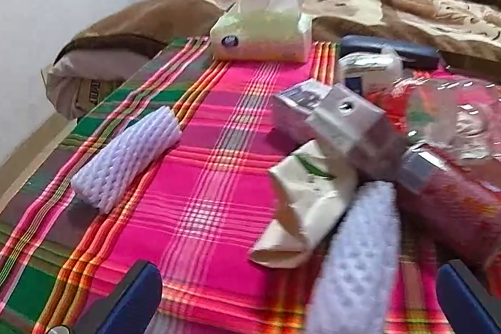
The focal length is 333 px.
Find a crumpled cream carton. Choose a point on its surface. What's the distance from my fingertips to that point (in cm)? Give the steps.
Where the fingertips would meet: pixel (299, 253), depth ≈ 13.1 cm
Crumpled cream carton: pixel (304, 204), depth ≈ 17.3 cm
Ahead = object depth - fingertip depth = 17.3 - 13.1 = 4.2 cm
Right of the fingertips ≈ 0.3 cm
Down from the fingertips ≈ -1.5 cm
Distance = sqrt(ahead^2 + right^2 + down^2) = sqrt(4.2^2 + 0.3^2 + (-1.5)^2) = 4.5 cm
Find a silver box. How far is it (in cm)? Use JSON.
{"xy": [348, 124], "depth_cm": 20.5}
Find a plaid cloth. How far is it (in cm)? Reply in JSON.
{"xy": [218, 198], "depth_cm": 23.8}
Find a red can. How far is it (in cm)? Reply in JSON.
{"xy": [456, 209], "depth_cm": 18.0}
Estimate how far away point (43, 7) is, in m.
0.97
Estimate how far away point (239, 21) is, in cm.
42.5
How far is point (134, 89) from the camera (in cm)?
38.4
